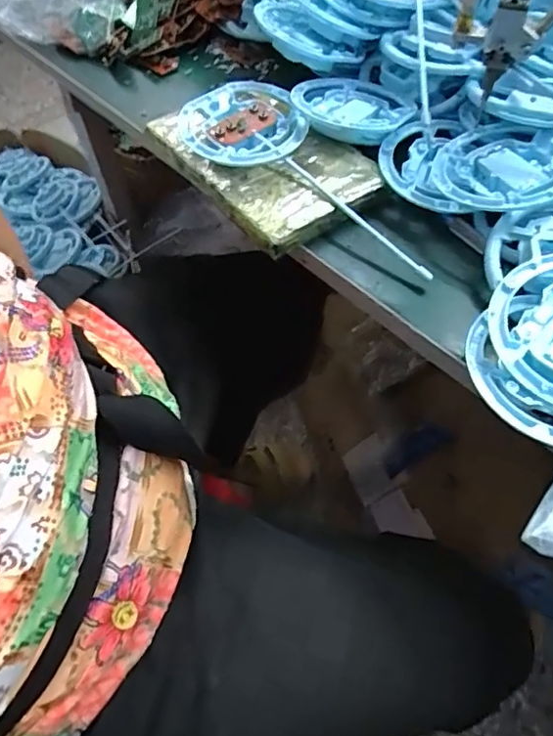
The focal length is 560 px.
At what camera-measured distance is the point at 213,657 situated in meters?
0.352

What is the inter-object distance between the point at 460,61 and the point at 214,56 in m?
0.295

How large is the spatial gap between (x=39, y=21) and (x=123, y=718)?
0.716 metres

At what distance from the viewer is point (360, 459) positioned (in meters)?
1.010

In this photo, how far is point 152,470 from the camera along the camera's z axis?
34.9 centimetres

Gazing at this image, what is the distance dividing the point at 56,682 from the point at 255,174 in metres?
0.351

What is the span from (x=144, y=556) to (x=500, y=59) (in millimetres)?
400

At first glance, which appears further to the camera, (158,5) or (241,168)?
(158,5)

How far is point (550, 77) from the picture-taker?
395mm

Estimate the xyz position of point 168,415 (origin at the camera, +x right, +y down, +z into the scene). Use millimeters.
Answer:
(-64, 27, 338)

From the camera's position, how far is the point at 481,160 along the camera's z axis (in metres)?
0.405

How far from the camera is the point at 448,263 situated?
39.8 centimetres

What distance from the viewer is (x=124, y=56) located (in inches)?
23.04

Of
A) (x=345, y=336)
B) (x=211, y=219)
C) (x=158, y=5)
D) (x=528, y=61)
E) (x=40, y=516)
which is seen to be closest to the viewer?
(x=40, y=516)

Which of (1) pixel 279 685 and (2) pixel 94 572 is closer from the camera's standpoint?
(2) pixel 94 572

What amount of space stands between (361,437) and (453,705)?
68.6 centimetres

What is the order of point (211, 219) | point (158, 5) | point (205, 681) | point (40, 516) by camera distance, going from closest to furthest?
point (40, 516)
point (205, 681)
point (158, 5)
point (211, 219)

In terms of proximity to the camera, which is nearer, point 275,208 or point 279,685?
point 279,685

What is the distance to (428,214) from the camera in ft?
1.356

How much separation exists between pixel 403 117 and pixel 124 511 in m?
0.360

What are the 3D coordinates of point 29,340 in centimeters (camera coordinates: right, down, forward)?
(-12.1, -1.5, 27.5)

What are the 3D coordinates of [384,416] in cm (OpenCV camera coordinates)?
(19.5, 8.3, 102.1)

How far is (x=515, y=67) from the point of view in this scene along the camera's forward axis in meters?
0.382
